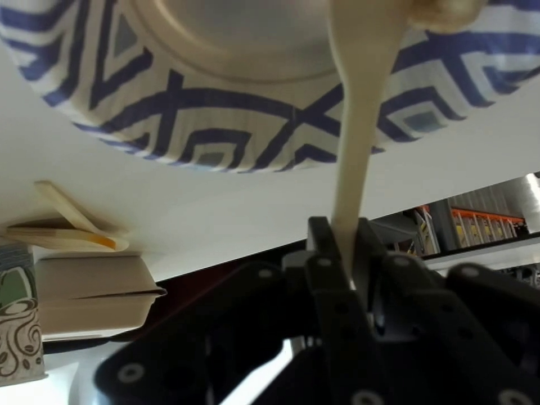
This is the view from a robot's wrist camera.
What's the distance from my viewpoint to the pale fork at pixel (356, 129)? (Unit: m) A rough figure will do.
roughly 0.14 m
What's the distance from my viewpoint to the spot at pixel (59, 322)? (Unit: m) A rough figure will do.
roughly 0.40 m
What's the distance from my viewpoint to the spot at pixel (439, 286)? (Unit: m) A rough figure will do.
roughly 0.12 m
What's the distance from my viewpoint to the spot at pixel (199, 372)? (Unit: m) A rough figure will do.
roughly 0.08 m
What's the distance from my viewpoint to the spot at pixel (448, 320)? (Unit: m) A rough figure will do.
roughly 0.09 m
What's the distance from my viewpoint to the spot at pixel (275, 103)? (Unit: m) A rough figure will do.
roughly 0.15 m
